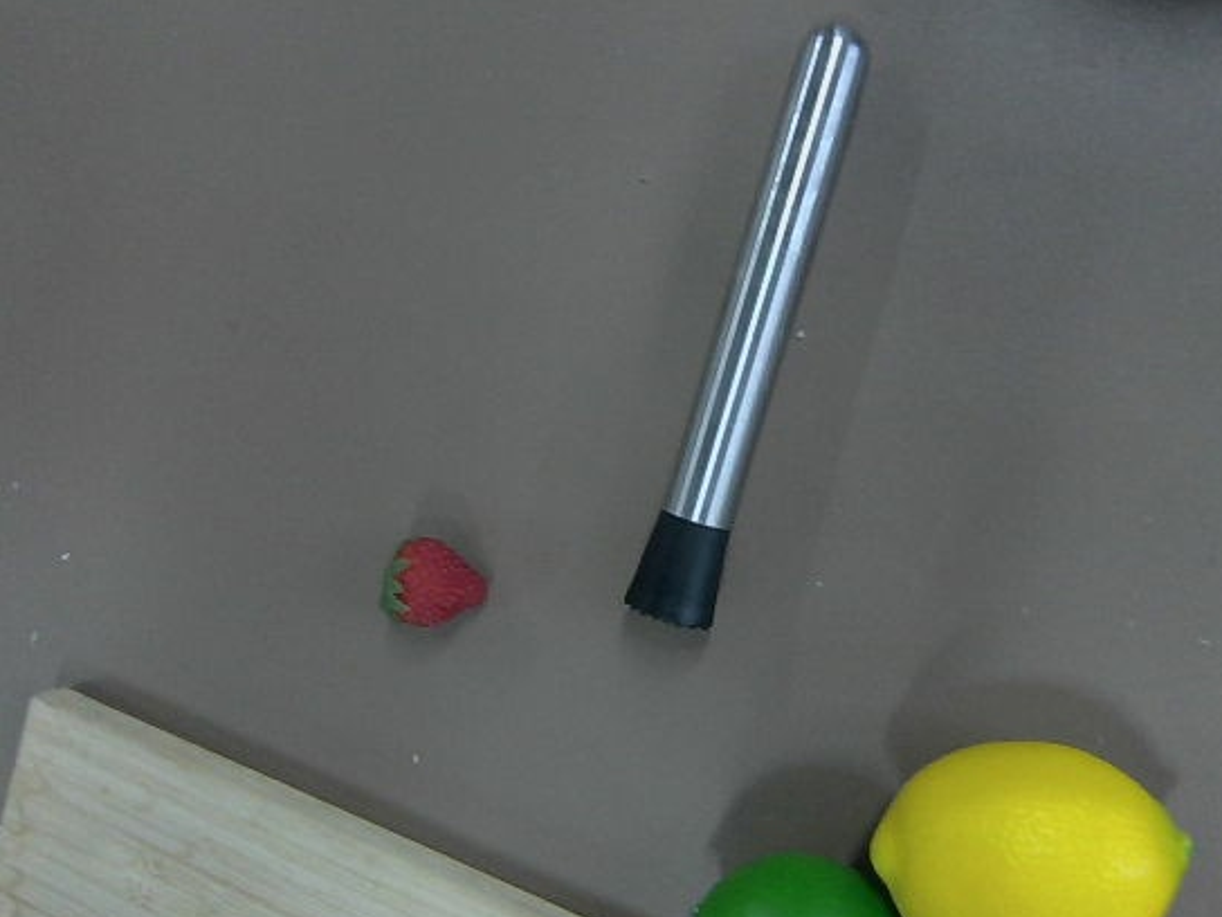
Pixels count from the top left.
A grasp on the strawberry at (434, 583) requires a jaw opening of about 30 mm.
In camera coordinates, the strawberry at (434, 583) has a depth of 370 mm.
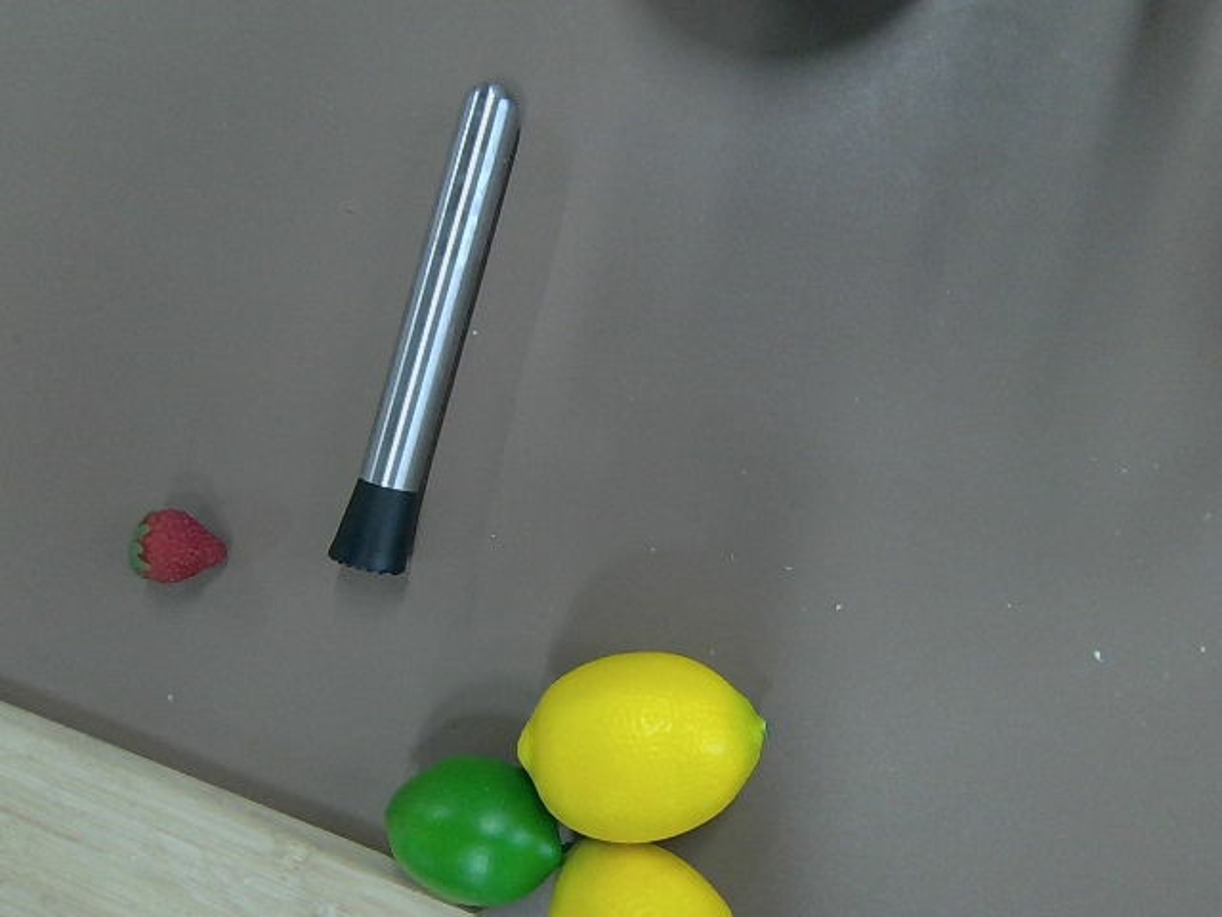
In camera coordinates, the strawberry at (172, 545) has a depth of 376 mm.
